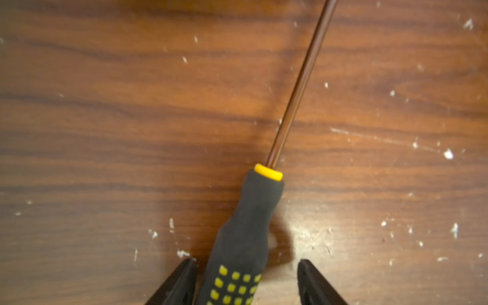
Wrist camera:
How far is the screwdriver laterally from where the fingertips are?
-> Left 0.2 inches.
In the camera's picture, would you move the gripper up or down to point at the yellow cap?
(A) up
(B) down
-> A
